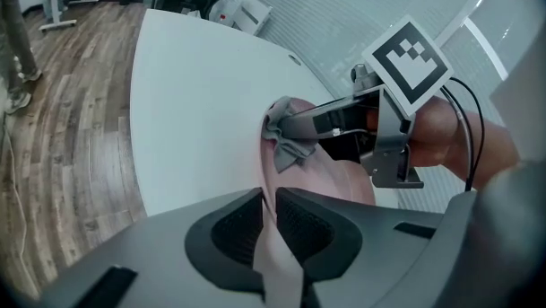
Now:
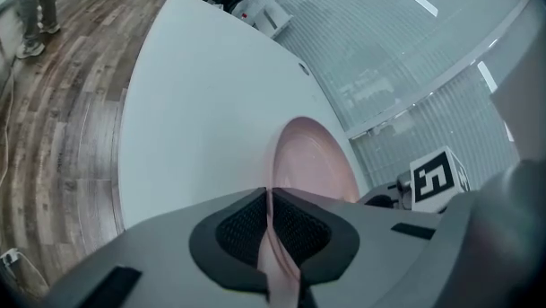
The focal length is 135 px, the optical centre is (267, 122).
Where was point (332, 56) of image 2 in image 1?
[318, 39]
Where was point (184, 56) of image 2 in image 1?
[174, 75]
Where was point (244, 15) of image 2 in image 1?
[222, 16]
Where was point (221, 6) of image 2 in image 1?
[197, 13]
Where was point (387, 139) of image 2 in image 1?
hidden
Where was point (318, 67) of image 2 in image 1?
[307, 53]
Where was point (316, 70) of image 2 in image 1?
[304, 55]
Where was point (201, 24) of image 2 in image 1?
[183, 38]
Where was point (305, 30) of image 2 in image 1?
[286, 18]
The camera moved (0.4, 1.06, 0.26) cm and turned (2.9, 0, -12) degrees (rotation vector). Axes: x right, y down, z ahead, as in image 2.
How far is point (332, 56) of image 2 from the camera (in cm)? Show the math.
Same point in image 1: (318, 39)
Lens distortion: too large to triangulate
Estimated depth ≈ 54.1 cm
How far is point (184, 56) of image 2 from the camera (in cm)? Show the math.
Same point in image 1: (174, 75)
Lens distortion: too large to triangulate
Estimated depth ≈ 15.3 cm
